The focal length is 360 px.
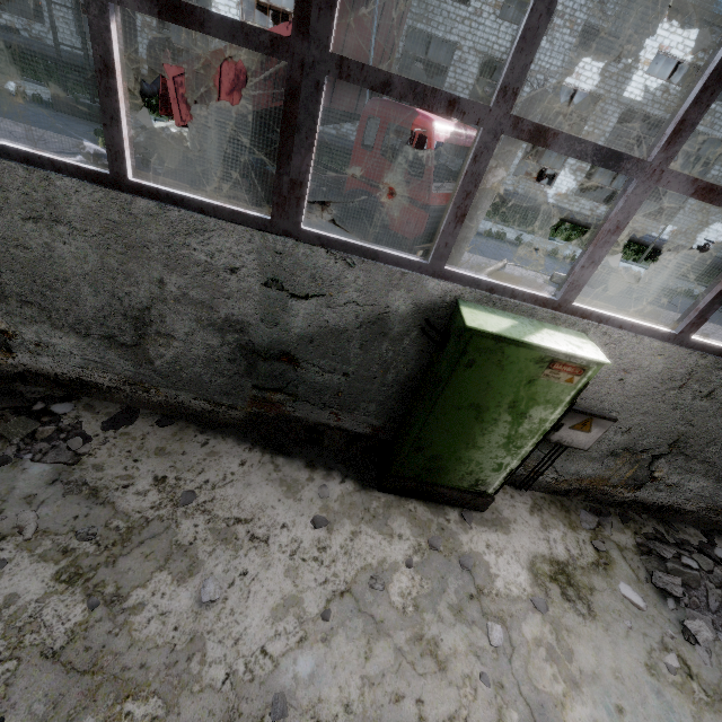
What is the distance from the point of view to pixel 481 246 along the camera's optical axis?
14906 millimetres

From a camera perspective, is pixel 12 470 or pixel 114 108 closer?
pixel 114 108

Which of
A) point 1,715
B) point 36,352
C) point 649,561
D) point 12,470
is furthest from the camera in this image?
point 649,561

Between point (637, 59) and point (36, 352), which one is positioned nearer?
point (36, 352)

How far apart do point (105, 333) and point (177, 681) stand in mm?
3202

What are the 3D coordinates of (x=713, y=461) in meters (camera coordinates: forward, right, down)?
(4.57, 4.47, 1.28)

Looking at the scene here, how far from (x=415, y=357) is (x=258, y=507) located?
2.34 metres

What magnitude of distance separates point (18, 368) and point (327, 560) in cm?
413

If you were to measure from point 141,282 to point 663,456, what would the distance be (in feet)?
20.7

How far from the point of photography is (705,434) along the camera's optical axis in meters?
4.30

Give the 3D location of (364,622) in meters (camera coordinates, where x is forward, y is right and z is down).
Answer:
(3.33, 0.04, 2.41)

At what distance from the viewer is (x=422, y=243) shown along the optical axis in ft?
27.9

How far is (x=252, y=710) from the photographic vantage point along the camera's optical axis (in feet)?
8.85

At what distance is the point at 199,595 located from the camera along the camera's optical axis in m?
3.16

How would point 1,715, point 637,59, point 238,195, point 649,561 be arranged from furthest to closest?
point 637,59, point 238,195, point 649,561, point 1,715

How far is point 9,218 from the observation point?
312 centimetres

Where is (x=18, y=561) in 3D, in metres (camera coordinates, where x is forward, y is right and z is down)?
(3.02, -2.86, 1.67)

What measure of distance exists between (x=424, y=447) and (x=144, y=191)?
3552 mm

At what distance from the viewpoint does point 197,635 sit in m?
2.95

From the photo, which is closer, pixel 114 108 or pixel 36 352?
pixel 114 108

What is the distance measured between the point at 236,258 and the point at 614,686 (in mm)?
5375

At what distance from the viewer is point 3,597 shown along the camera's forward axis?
282cm

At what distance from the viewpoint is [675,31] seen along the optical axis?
758 inches
